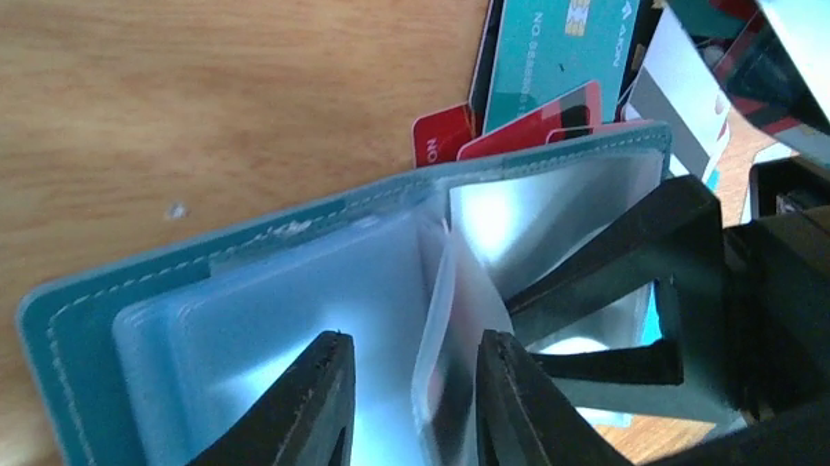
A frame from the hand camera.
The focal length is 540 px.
best vertical move in the frame to get closer to the red card at [446, 131]: up
Vertical direction of the red card at [446, 131] from the teal chip card at [568, 18] in the frame: down
Side of the teal chip card at [568, 18] the gripper is on (as seen in the image): left
